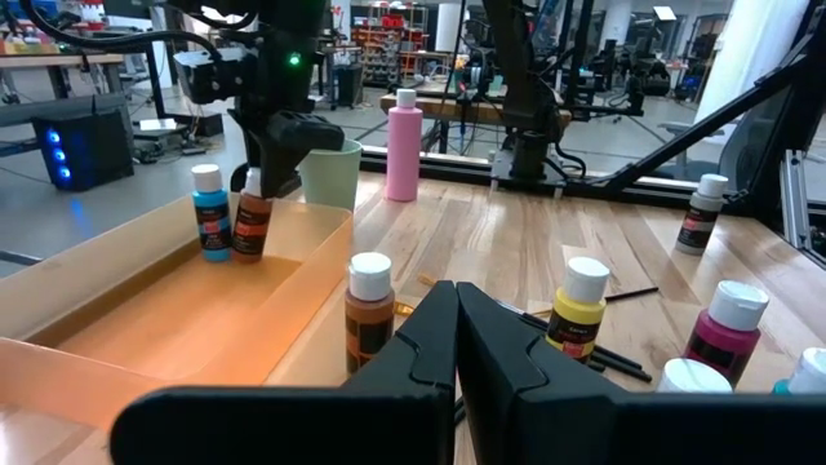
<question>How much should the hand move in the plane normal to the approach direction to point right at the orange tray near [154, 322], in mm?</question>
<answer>Left by 231 millimetres, down by 132 millimetres</answer>
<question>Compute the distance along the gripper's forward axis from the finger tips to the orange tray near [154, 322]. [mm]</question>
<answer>206 millimetres</answer>
